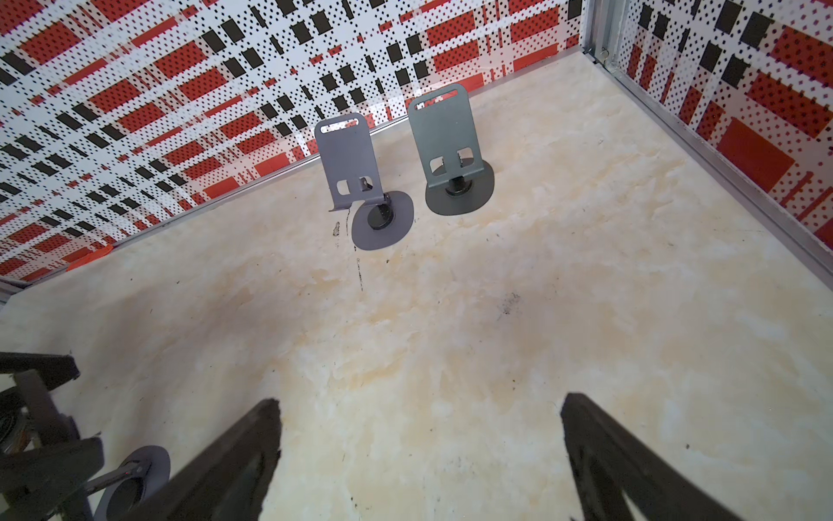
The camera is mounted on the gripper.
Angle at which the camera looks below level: 53 degrees
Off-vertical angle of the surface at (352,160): 33 degrees
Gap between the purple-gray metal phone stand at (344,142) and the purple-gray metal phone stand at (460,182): 0.7 in
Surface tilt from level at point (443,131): 59 degrees
